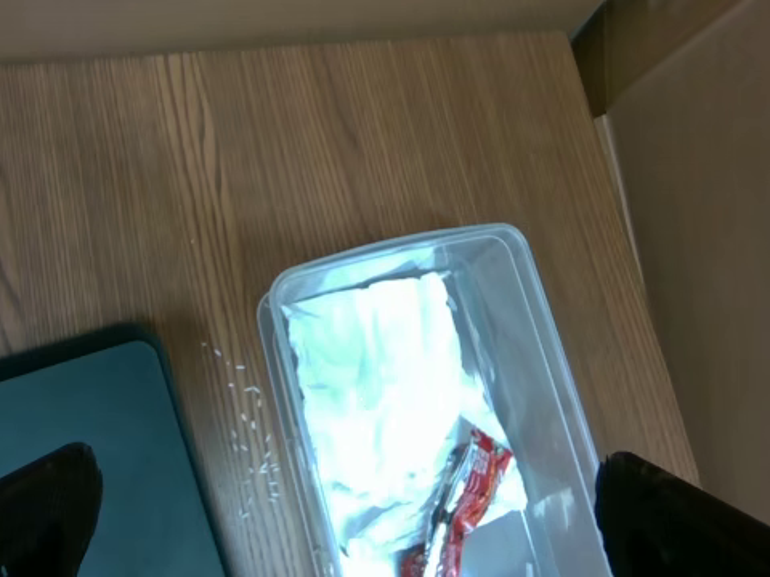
1. If I poke the tub at (541,335) on its right side, will it slide toward the centre of the photo?
yes
2. Holding the red-and-white wrapper at (467,491) still, which way must the gripper be shifted, right or left as the camera sees it, to end up at the red-and-white wrapper at (467,491)?
right
